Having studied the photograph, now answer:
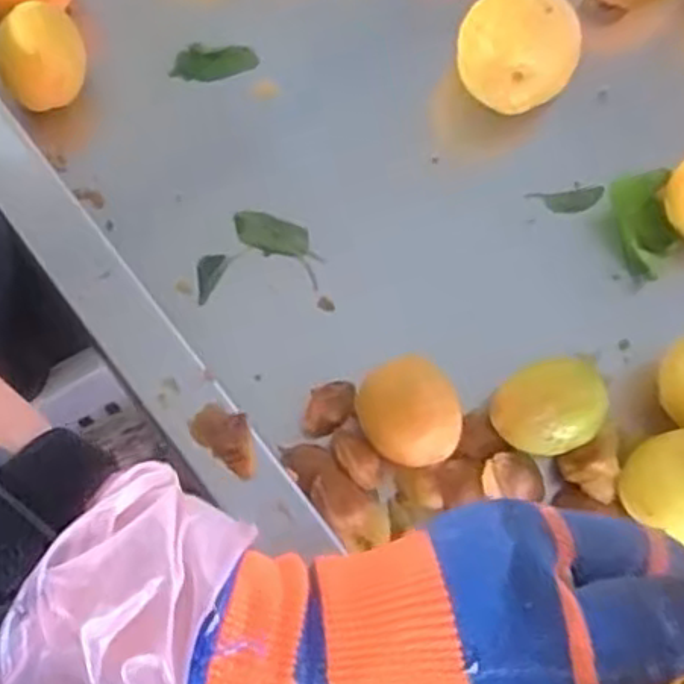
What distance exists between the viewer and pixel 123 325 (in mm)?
310

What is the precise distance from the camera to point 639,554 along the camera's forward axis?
227mm

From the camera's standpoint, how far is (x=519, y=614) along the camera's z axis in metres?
0.204

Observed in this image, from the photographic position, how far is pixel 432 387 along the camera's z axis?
0.330 metres

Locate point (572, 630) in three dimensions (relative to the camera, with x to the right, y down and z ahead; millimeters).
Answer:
(51, 65, 203)

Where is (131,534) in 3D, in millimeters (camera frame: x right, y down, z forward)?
(-51, 46, 205)

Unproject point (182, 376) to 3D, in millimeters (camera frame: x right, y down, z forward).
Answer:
(-57, 13, 306)

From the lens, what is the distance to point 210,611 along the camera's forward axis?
0.204m

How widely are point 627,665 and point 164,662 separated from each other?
10.4cm

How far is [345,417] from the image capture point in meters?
0.353

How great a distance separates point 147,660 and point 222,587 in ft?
0.079

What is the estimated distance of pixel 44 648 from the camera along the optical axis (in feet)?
0.667

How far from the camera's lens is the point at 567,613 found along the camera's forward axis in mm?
205

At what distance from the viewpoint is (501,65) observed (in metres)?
0.374
